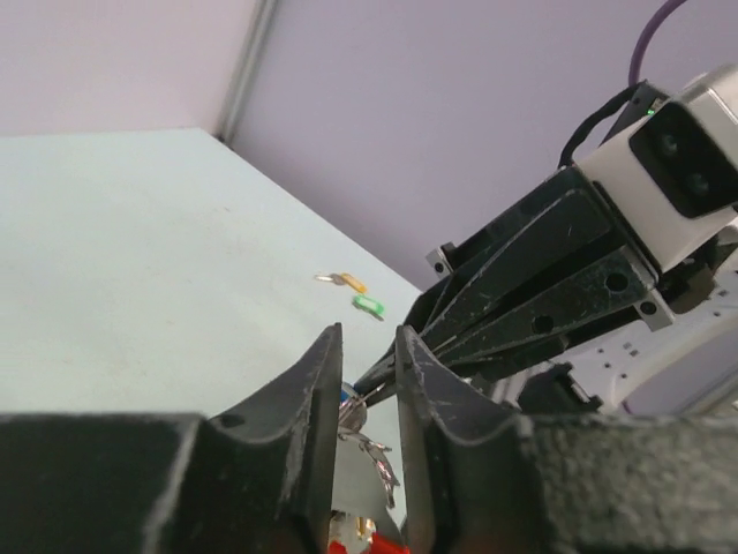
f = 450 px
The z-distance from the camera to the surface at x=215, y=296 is 22.1 inches.
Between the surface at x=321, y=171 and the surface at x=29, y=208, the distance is 19.9 inches.
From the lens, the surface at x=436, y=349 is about 7.9 inches away.
